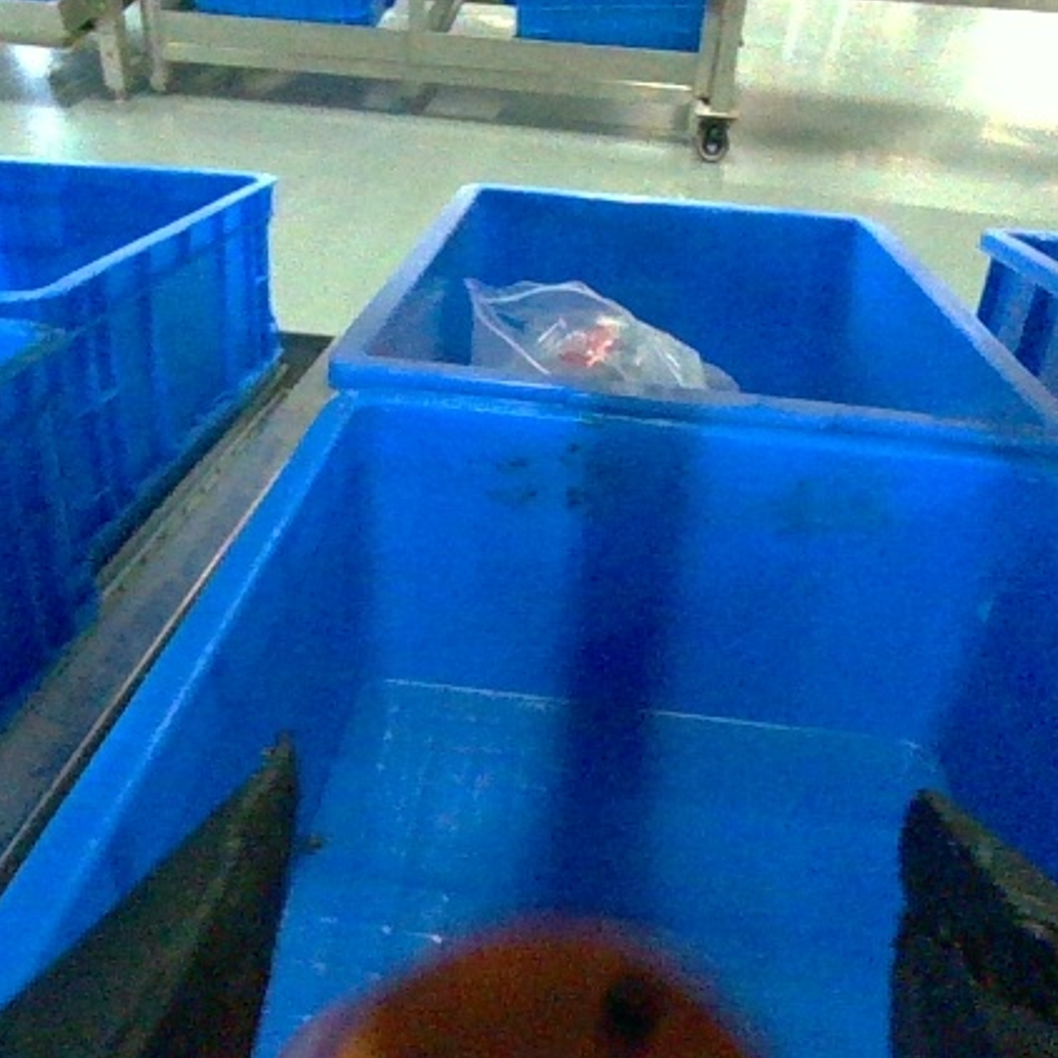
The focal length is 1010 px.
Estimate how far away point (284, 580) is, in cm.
35.5
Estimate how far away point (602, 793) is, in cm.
46.0
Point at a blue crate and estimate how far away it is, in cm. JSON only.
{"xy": [833, 332], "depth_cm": 84.5}
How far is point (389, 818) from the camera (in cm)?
44.1
